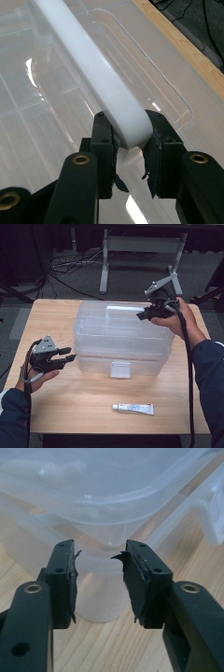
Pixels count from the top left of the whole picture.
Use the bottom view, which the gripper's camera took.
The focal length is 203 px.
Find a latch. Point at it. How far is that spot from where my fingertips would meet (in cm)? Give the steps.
Where the fingertips would meet: at (94, 551), depth ≈ 10.8 cm
Latch: at (221, 513), depth ≈ 20.8 cm
Forward = object depth - fingertip depth = 20.8 - 10.8 = 10.0 cm
Right of the fingertips ≈ 13.6 cm
Down from the fingertips ≈ -4.3 cm
Total distance = √(forward² + right² + down²) = √(10.0² + 13.6² + (-4.3)²) = 17.4 cm
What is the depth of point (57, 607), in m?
0.08
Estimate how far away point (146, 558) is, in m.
0.09
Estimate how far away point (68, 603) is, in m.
0.08
